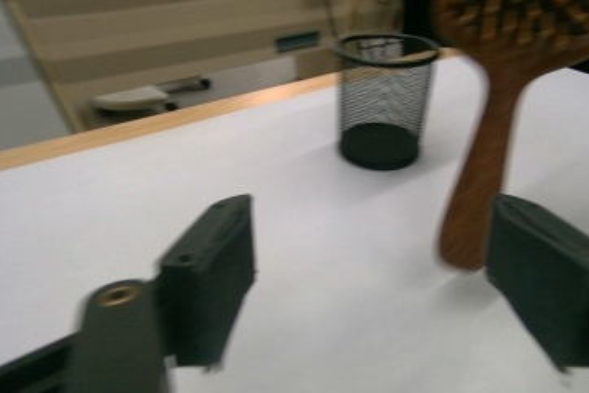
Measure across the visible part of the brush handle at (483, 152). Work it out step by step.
True size ≈ 10.1 cm
Opposite edges: (458, 266), (501, 79)
Size in pixels = √((501 - 458)² + (266 - 79)²) = 192 px
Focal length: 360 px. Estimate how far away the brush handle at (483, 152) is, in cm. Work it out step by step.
Depth = focal length · true size / size in pixels = 360 · 10.1 / 192 = 18.9 cm
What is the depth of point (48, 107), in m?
1.145
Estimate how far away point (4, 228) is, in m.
0.272
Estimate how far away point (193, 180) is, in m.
0.317
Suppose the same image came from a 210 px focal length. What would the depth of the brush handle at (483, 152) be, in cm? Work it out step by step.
Depth = focal length · true size / size in pixels = 210 · 10.1 / 192 = 11.0 cm
